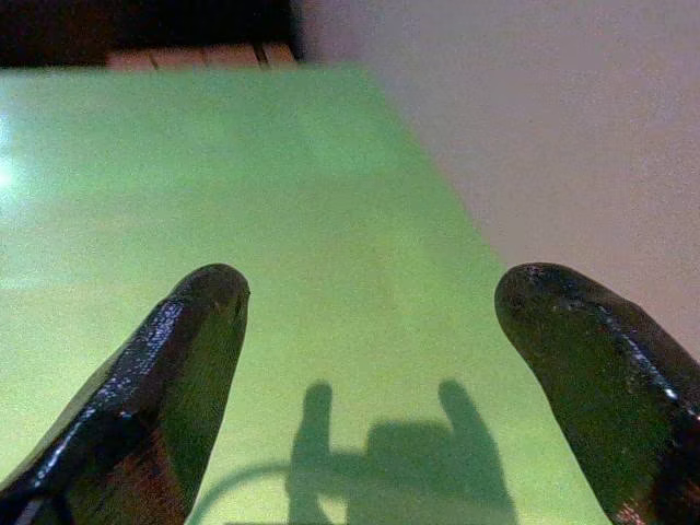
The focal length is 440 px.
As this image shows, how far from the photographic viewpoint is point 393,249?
0.306 m

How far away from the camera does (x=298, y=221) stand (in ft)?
1.042

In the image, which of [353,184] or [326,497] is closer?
[326,497]

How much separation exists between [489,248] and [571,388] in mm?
208

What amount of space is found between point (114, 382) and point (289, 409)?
0.168m

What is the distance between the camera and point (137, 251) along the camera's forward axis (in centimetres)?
28.1

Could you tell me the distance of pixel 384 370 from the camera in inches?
9.39

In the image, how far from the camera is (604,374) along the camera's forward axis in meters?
0.070

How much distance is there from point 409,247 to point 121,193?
215 millimetres

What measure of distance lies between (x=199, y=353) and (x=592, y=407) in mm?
67

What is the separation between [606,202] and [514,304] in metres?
0.126

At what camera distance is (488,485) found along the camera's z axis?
20.1 cm

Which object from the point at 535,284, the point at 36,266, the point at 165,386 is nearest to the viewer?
the point at 165,386

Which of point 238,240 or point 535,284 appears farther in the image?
point 238,240

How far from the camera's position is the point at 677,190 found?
6.34 inches

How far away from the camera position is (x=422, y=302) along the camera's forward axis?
0.275 meters

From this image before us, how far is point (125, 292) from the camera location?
0.257 m

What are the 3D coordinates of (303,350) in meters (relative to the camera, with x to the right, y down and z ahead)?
(-0.025, 0.052, 0.242)

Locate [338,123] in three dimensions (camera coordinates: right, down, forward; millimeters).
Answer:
(-10, -131, 423)

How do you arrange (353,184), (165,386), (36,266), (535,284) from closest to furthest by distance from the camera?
(165,386) < (535,284) < (36,266) < (353,184)

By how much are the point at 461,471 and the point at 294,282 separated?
142mm

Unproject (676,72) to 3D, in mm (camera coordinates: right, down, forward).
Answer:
(118, -67, 155)

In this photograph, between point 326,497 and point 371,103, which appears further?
point 371,103
